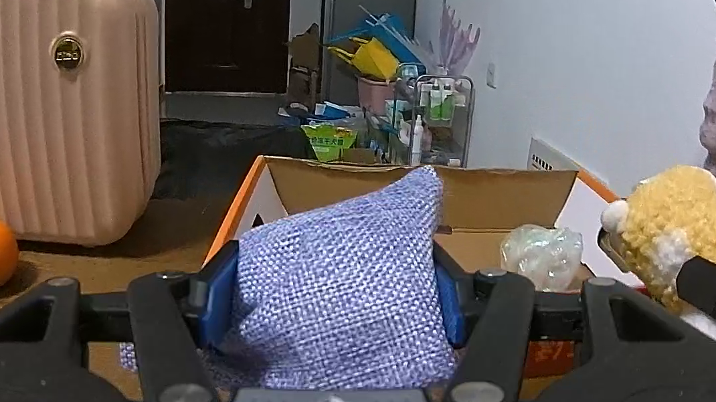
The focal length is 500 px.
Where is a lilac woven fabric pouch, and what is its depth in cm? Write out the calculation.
Pixel: (343, 285)
Edges: (236, 292), (436, 277)
Size in pixels = sqrt((436 - 236)**2 + (292 - 277)**2) = 201 px
Real size ~ 5.0 cm
Distance from the camera = focal length * real size / size in pixels = 500 * 5.0 / 201 = 12.4 cm
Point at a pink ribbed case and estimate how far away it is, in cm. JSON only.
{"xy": [9, 111], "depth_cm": 35.0}
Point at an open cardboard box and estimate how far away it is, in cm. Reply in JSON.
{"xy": [504, 198], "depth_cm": 48.2}
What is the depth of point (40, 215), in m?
0.376
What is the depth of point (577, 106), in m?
1.259
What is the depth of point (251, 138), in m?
1.204
